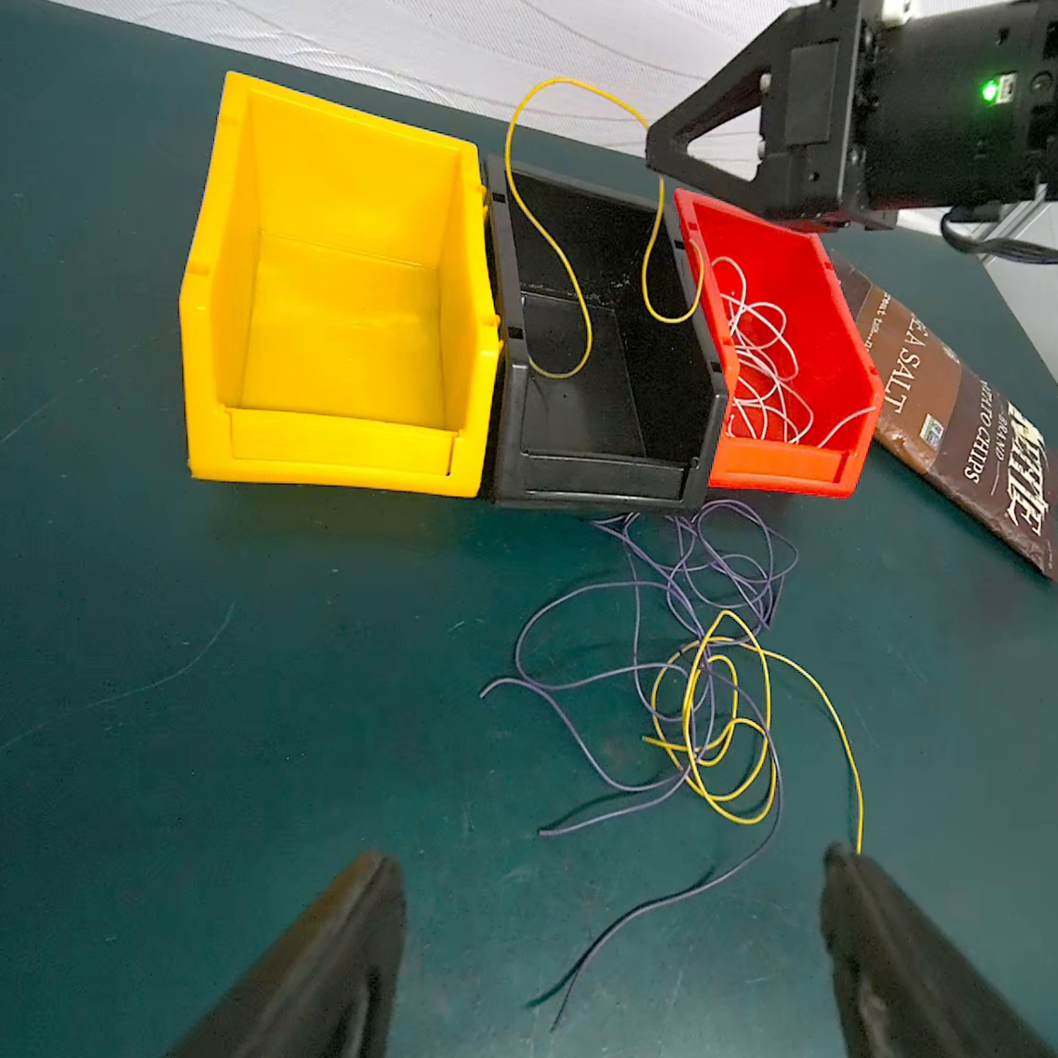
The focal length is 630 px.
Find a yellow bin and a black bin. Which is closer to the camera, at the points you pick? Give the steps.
Yellow bin: pixel (340, 323), depth ≈ 34.7 cm
Black bin: pixel (644, 411), depth ≈ 39.4 cm
Depths: 34.7 < 39.4
Closer to the camera: yellow bin
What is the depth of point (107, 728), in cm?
22.9
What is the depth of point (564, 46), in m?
0.489
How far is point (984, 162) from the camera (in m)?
0.187
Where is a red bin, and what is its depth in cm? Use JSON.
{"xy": [805, 388], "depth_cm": 44.2}
